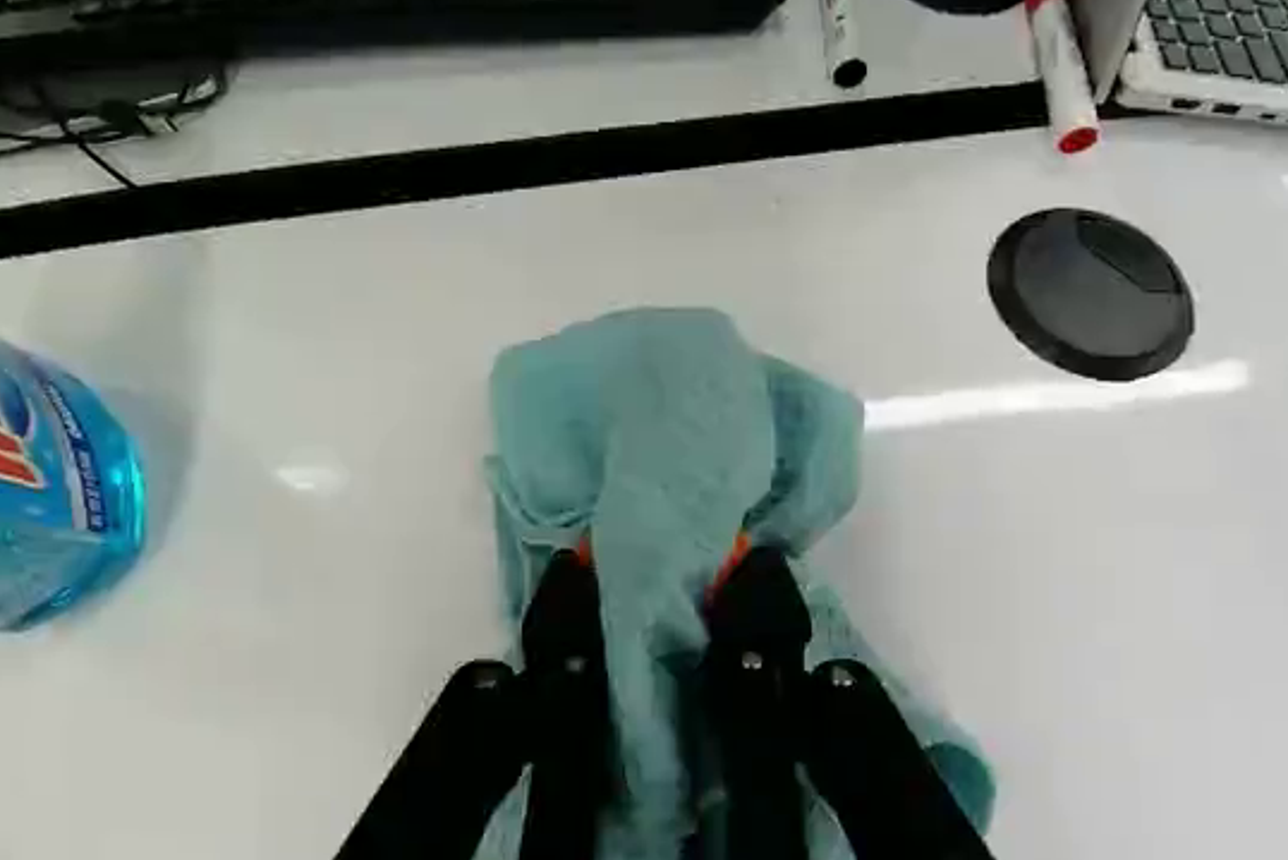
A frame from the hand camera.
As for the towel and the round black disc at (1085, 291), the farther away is the round black disc.
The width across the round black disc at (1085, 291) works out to 92 mm.
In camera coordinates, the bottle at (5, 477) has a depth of 171 mm.
